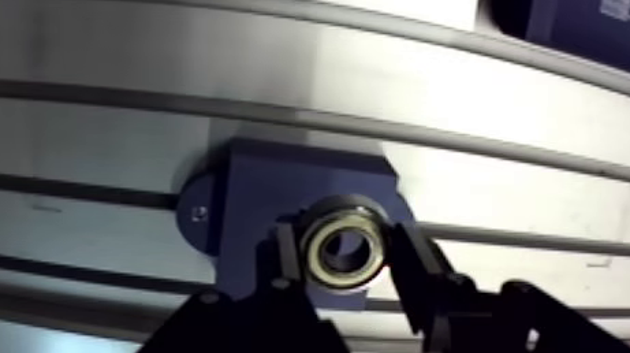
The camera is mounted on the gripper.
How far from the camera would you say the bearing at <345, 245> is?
~0.183m.
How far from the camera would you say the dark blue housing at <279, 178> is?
~0.226m.
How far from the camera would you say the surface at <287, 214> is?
~0.233m.
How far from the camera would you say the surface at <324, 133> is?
~0.246m.
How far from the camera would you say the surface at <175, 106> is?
~0.237m.
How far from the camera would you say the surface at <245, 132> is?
~0.241m.
